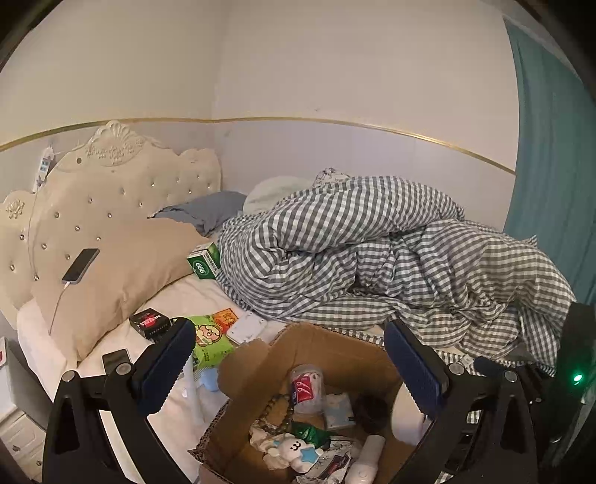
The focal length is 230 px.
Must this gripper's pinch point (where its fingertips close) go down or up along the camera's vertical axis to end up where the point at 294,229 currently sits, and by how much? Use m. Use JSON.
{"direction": "up", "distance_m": 0.083}

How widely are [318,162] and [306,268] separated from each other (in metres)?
0.996

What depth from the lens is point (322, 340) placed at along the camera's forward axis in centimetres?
37.6

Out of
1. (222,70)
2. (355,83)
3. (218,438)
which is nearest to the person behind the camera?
(218,438)

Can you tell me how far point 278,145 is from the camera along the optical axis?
4.401 ft

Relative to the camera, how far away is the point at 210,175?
1.436m

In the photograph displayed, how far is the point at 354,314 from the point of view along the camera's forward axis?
54.0 cm

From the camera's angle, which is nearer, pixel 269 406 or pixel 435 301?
pixel 269 406

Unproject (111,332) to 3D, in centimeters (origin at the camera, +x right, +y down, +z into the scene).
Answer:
(-46.7, 20.4, 44.3)

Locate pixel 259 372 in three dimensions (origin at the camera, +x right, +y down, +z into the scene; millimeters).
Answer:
(-43, 164, 291)

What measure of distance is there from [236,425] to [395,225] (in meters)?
0.487

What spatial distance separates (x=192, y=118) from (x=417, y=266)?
1516mm

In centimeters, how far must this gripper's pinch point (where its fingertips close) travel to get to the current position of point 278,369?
28.2

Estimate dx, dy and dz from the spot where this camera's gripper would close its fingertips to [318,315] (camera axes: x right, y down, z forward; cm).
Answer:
(7.2, 11.5, 42.5)

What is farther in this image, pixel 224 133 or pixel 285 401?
pixel 224 133

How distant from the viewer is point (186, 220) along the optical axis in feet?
3.221

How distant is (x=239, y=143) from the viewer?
142.1cm

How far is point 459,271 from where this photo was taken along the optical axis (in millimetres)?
427

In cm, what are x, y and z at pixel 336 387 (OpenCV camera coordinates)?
(9.4, 27.1, 40.7)

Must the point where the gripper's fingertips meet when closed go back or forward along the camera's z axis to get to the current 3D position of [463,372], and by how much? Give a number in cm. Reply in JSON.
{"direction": "back", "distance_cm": 7.0}

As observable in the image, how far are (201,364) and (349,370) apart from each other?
29.3 centimetres

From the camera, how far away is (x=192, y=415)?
320 millimetres

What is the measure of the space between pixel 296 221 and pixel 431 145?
44.25 inches

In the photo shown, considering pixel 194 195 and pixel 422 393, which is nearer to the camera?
pixel 422 393

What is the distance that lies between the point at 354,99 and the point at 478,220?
1037mm

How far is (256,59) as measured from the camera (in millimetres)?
1118

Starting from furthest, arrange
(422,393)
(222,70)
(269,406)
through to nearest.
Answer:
1. (222,70)
2. (269,406)
3. (422,393)
